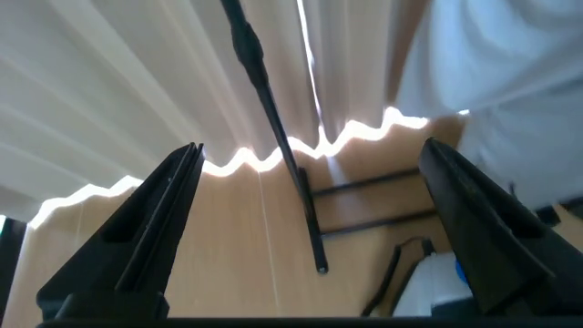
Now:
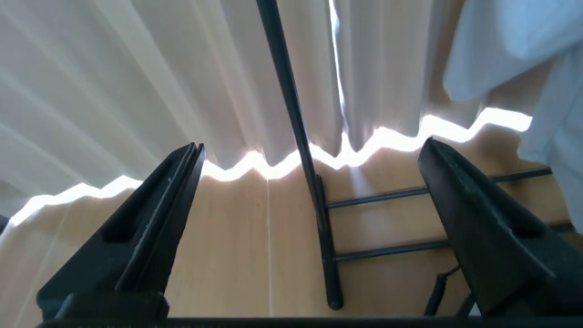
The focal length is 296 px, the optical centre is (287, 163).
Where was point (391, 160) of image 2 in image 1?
[360, 148]
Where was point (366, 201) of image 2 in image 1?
[343, 186]
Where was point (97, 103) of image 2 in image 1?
[110, 132]
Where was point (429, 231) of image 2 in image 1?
[393, 210]
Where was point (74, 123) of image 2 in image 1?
[88, 147]
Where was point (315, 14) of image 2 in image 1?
[296, 61]
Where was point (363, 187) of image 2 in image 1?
[338, 173]
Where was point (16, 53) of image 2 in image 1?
[40, 105]
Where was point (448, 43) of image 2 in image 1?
[402, 69]
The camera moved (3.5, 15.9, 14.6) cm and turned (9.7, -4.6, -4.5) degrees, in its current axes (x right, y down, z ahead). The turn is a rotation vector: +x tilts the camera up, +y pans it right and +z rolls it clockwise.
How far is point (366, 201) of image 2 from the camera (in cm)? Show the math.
In image 1: (343, 186)
Lens distortion: small
With the camera's turn undone = (343, 186) rotated by (-9.7, 4.6, 4.5) degrees = (366, 244)
Disparity in y = 244 - 201 = 43 px
Pixels from centre = 244 - 163 = 81 px
Depth = (focal length * move down - pixels from centre * move ahead) / disparity = (296 * 15.9 - 81 * 14.6) / 43 = (4706.4 - 1182.6) / 43 = 3523.8 / 43 = 81.9 cm
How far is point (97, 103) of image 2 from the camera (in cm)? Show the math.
In image 1: (110, 132)
Lens distortion: small
With the camera's turn undone = (110, 132) rotated by (-9.7, 4.6, 4.5) degrees = (143, 170)
Disparity in y = 170 - 103 = 67 px
Pixels from centre = 170 - 163 = 7 px
Depth = (focal length * move down - pixels from centre * move ahead) / disparity = (296 * 15.9 - 7 * 14.6) / 67 = (4706.4 - 102.2) / 67 = 4604.2 / 67 = 68.7 cm
